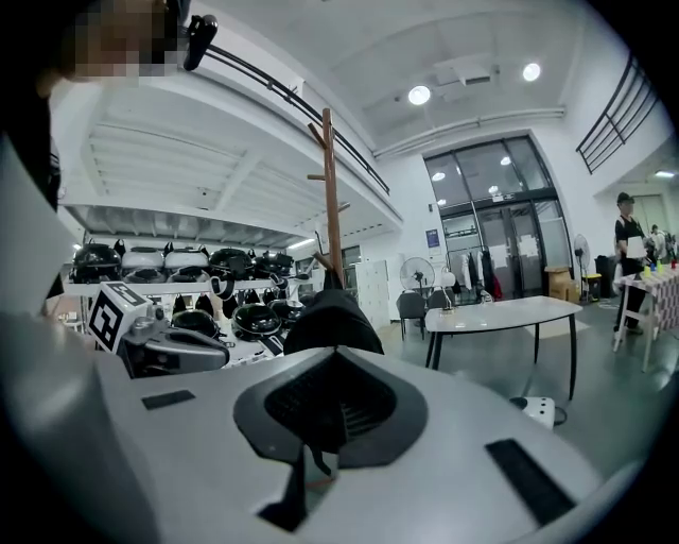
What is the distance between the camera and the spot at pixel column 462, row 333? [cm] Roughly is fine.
82 cm

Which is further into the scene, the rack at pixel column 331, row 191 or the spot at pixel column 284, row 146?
the spot at pixel column 284, row 146

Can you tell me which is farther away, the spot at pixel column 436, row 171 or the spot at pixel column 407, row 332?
the spot at pixel column 436, row 171

